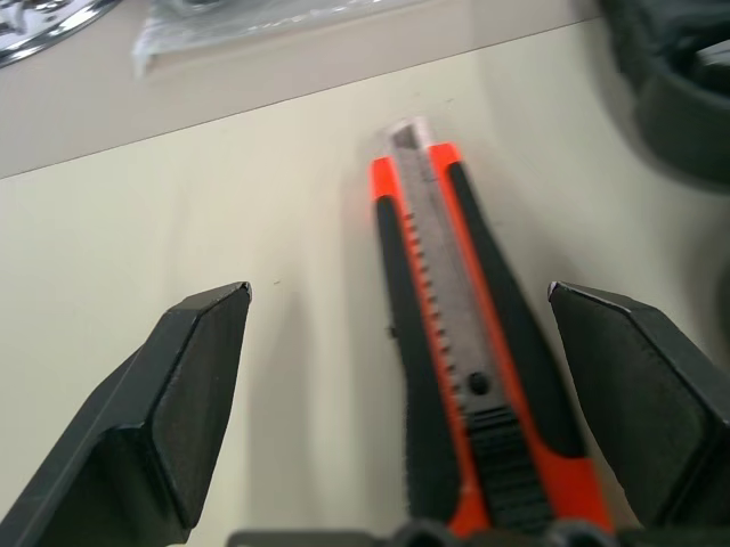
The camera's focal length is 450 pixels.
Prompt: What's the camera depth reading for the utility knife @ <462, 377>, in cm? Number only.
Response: 10.3

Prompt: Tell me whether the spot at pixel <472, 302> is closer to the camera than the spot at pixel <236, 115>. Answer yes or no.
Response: Yes

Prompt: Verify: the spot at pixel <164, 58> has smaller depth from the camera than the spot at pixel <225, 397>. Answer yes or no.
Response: No

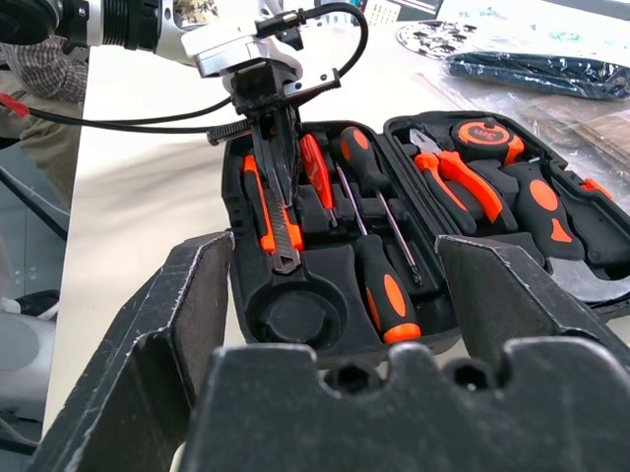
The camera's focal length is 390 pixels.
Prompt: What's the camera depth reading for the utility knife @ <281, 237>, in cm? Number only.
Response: 26.7

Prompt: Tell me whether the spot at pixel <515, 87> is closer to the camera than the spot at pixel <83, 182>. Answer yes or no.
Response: No

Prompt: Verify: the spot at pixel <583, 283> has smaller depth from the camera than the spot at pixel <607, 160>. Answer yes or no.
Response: Yes

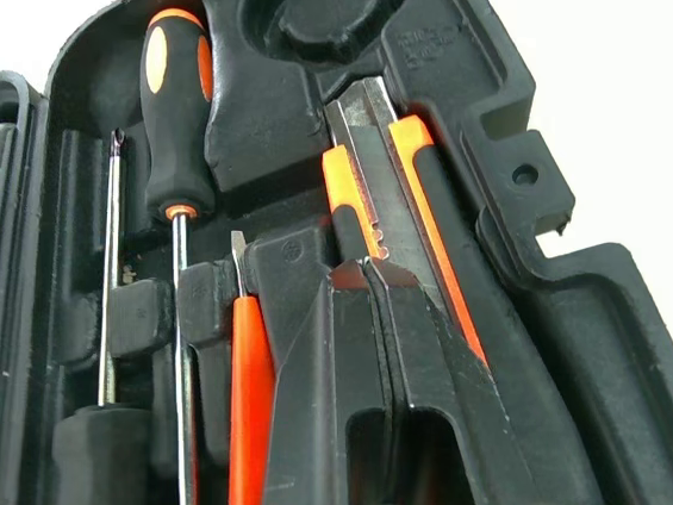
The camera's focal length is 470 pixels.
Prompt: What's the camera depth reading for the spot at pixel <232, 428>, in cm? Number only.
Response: 10.3

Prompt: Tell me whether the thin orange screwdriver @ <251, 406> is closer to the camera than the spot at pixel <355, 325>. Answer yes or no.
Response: No

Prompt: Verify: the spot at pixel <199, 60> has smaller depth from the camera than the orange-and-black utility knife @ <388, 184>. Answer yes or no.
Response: No

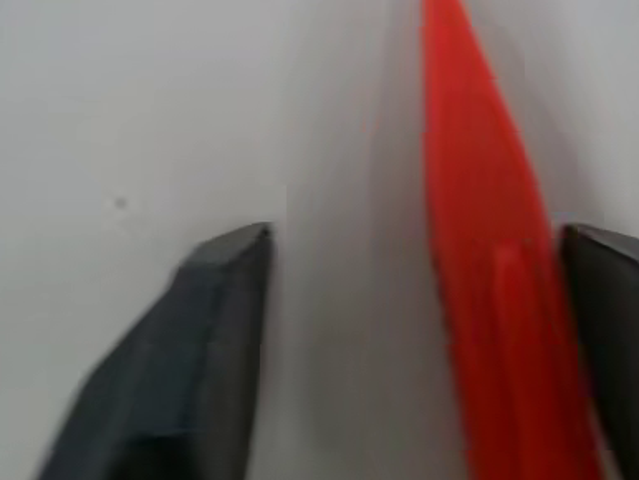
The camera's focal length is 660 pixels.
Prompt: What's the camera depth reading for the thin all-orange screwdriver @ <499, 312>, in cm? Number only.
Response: 9.1

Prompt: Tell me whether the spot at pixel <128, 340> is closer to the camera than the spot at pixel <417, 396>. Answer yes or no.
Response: Yes

